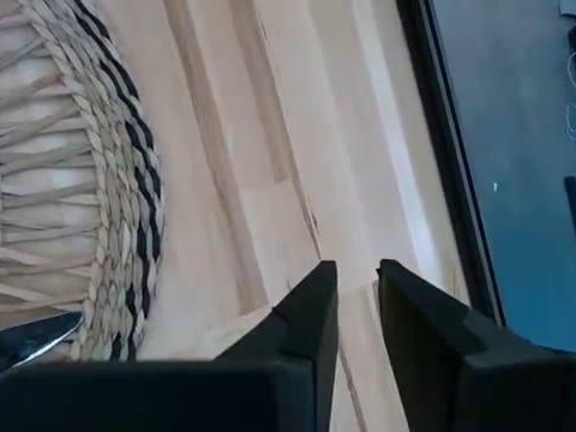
Query: need distance the point at (324, 95) to the point at (220, 334)
Answer in inches.
Result: 6.9 inches
Query: Give me the depth of the point at (337, 235). Answer in inches.
Result: 10.5 inches
Query: Is the camera more than 110 inches away from the point at (540, 163)? True or false?
Result: false
Query: Could you check which is nearer to the camera, the point at (207, 223) or the point at (427, 303)?
Result: the point at (427, 303)
Query: the point at (324, 95) or the point at (429, 334) nearer to camera
Result: the point at (429, 334)
Query: Tell me how far into the scene the point at (220, 334) sits, measured from the camera. Answer in inches.
Result: 8.6 inches
